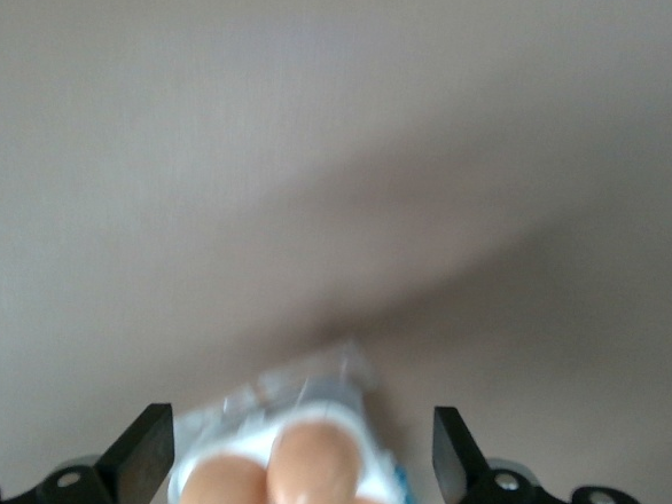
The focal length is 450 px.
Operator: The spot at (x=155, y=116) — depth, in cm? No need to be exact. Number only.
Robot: 21
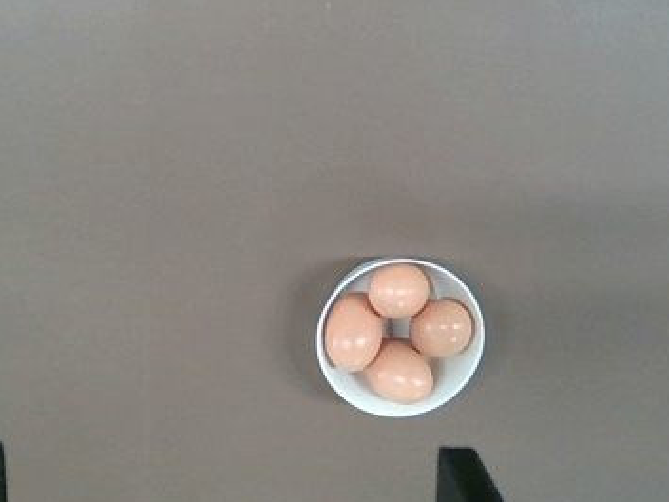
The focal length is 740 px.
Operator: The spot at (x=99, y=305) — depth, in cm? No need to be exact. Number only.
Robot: 55
